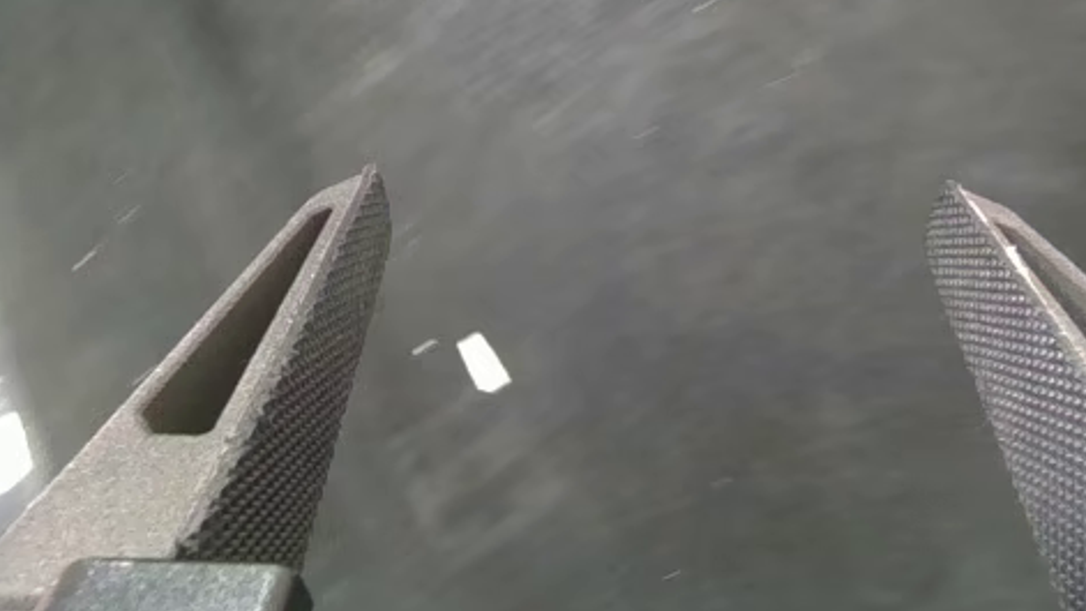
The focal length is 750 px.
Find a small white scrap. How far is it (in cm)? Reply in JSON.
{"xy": [480, 360], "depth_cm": 26.4}
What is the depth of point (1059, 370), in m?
0.09
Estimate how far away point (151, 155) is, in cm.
33.3
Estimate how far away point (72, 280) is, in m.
0.33
